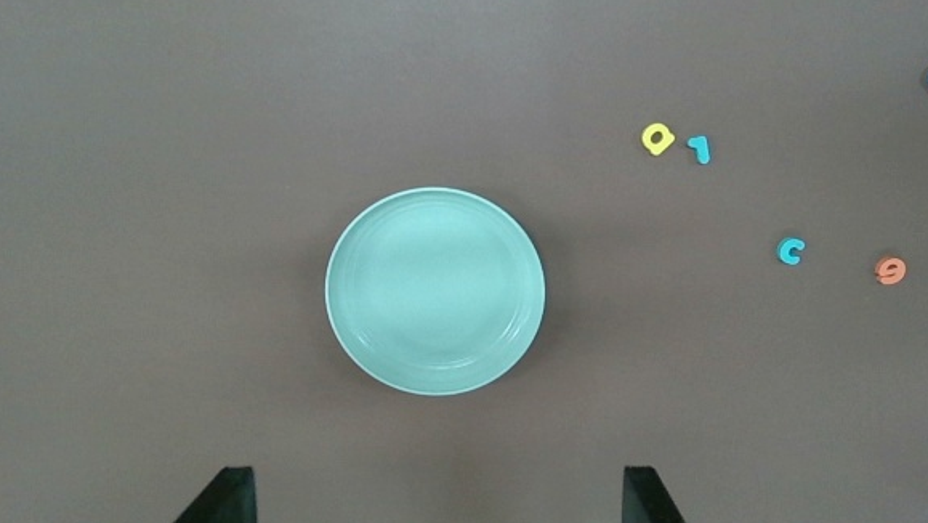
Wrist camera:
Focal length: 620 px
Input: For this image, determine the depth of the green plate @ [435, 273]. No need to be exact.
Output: 58 cm
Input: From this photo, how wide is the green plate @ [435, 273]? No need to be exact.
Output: 20 cm
